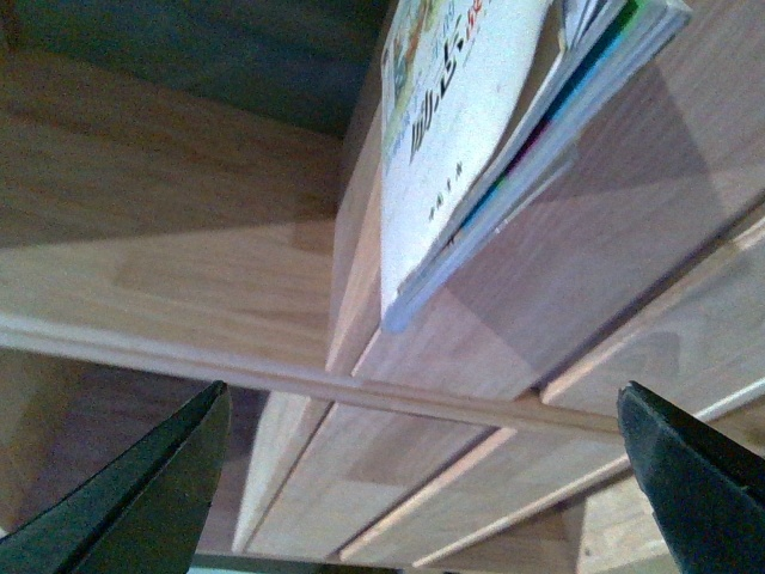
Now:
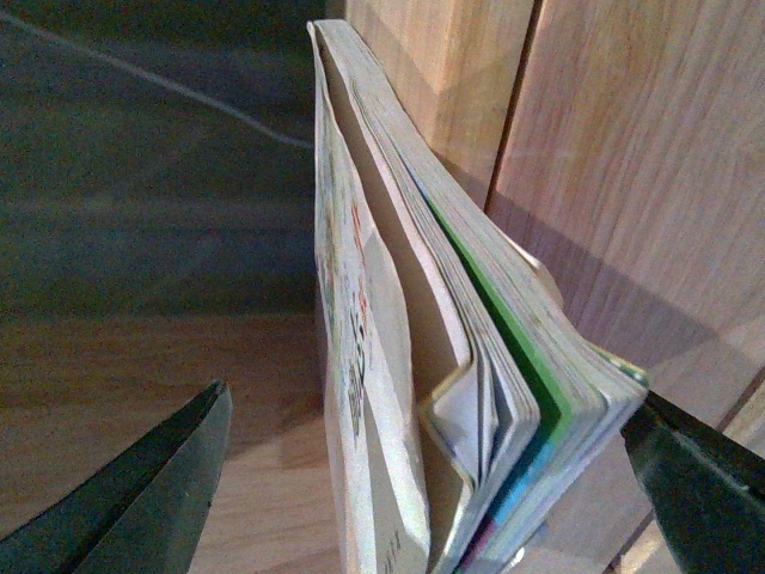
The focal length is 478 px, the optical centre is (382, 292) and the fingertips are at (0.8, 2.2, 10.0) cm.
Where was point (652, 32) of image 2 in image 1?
out of view
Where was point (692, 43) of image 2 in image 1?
out of view
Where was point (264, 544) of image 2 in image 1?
[269, 294]
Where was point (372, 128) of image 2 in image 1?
out of view
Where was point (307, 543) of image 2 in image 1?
[301, 304]
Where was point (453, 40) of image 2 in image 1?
out of view
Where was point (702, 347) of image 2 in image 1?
[694, 178]
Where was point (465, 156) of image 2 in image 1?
out of view
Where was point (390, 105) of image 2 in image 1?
out of view
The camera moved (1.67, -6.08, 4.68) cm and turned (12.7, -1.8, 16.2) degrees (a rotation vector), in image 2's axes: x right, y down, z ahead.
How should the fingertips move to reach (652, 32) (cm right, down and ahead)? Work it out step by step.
Same point in image 1: out of view, so can't triangulate
Depth by eye ~ 10.1 cm
Right of the camera = (x - centre x) * depth / focal length = (652 - 382) * 10.1 / 478 = 5.7 cm
Down from the camera = (y - centre y) * depth / focal length = (32 - 292) * 10.1 / 478 = -5.5 cm
Offset = (right, down, depth) - fingertips = (5.7, -5.5, 10.1) - (0.8, 2.2, 10.0) = (4.9, -7.7, 0.1) cm
Between the fingers? no
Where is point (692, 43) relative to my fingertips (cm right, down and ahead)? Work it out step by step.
Same point in image 1: out of view, so can't triangulate
Depth by eye ~ 10.4 cm
Right of the camera = (x - centre x) * depth / focal length = (692 - 382) * 10.4 / 478 = 6.7 cm
Down from the camera = (y - centre y) * depth / focal length = (43 - 292) * 10.4 / 478 = -5.4 cm
Offset = (right, down, depth) - fingertips = (6.7, -5.4, 10.4) - (0.8, 2.2, 10.0) = (5.9, -7.6, 0.4) cm
Between the fingers? no
